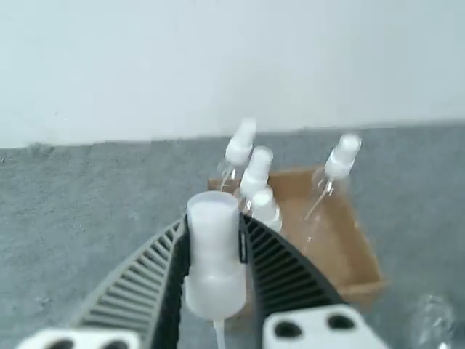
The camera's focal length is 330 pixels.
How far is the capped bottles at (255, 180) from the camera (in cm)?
30.4
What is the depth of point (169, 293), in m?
0.091
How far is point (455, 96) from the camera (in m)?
0.539
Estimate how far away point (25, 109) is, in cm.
48.7
